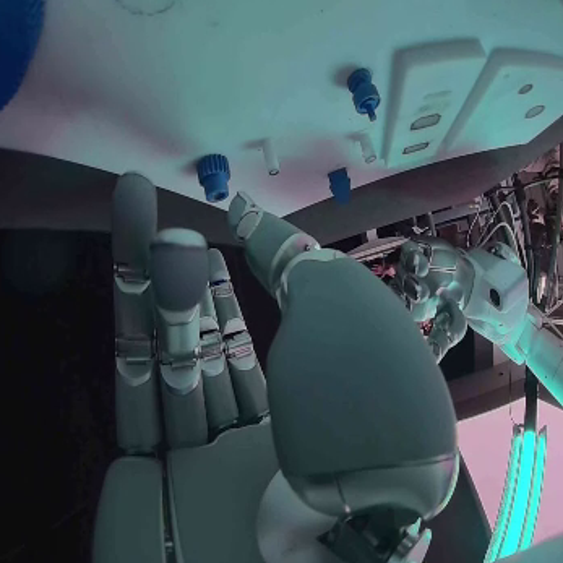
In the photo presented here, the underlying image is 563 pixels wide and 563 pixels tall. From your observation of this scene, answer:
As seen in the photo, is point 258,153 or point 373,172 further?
point 373,172

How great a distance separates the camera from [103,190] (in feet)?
0.39

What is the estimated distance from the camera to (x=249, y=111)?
102 millimetres

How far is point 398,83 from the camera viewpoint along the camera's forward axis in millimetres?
92

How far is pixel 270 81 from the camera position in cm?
8.7

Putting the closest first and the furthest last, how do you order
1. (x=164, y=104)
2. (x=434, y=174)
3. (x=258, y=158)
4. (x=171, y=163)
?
1. (x=164, y=104)
2. (x=171, y=163)
3. (x=258, y=158)
4. (x=434, y=174)

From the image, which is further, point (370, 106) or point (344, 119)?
point (344, 119)

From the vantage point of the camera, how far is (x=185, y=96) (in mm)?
80

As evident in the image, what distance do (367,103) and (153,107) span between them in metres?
0.10

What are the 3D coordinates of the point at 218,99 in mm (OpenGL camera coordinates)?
(-30, 70, -88)

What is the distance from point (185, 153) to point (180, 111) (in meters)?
0.03

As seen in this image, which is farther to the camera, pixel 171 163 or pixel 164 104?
pixel 171 163

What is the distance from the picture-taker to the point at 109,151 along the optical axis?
0.09 metres

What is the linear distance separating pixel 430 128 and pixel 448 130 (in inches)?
1.52

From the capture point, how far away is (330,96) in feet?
0.34

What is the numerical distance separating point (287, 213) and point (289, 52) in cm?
20.2

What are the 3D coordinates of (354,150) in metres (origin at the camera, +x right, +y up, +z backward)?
(0.060, 0.088, -0.164)

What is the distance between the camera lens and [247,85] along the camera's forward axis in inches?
3.37

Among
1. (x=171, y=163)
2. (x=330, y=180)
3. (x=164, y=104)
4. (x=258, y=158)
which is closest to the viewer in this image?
(x=164, y=104)

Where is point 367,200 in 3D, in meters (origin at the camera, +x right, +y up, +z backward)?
(0.133, 0.102, -0.315)

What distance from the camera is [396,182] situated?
257 mm

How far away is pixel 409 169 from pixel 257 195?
7.16 inches

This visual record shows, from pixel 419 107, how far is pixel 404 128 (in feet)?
0.07
